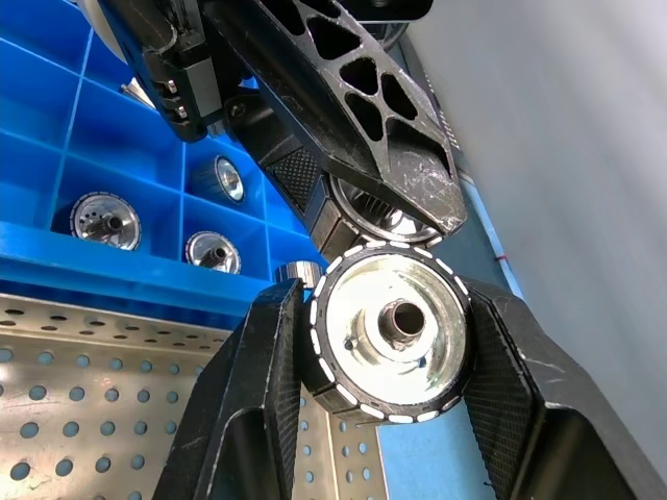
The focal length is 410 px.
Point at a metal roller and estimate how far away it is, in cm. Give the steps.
Pixel: (386, 344)
Opposite edges: (385, 243), (385, 420)
Size in the image = 420 - 243 = 177 px
Physical size ≈ 3.4 cm
Distance from the camera = focal length * physical size / size in the image = 410 * 3.4 / 177 = 7.9 cm
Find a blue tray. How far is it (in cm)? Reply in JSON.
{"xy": [66, 158], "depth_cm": 18.5}
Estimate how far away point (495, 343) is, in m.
0.07
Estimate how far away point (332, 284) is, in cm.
8.1
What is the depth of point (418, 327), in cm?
7.8
